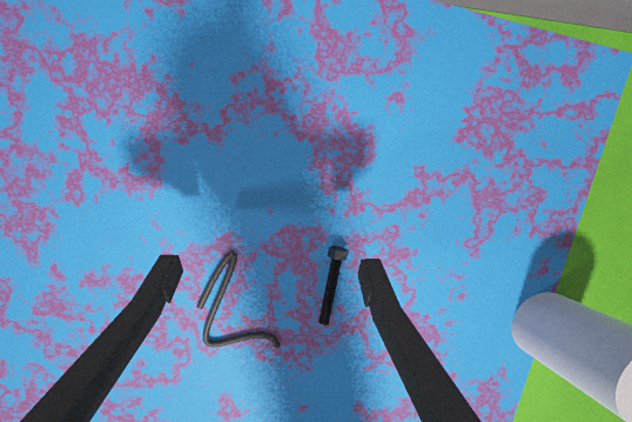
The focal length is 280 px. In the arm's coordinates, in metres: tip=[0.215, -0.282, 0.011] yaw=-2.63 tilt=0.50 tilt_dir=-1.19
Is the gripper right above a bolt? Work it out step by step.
Bolt: pixel (331, 282)
Where the gripper would land: (270, 240)
Error right in the picture ≈ 0.044 m
Error up in the picture ≈ -0.028 m
Picture right, in the arm's axes = (cos(yaw), sin(yaw)) = (cos(-2.63), sin(-2.63)) = (-0.872, -0.490)
Picture up, in the arm's axes = (-sin(yaw), cos(yaw)) = (0.490, -0.872)
Move = error right × picture right + error up × picture up = 0.044 × (-0.872, -0.490) + (-0.028) × (0.490, -0.872) = (-0.052, 0.003) m
Target = tip + move = (0.215, -0.282) + (-0.052, 0.003) = (0.163, -0.279) m
Distance to move = √((-0.052)² + 0.003²) = 0.052 m
Lined up (within 0.02 m)? 0.052 ≥ 0.02, so no
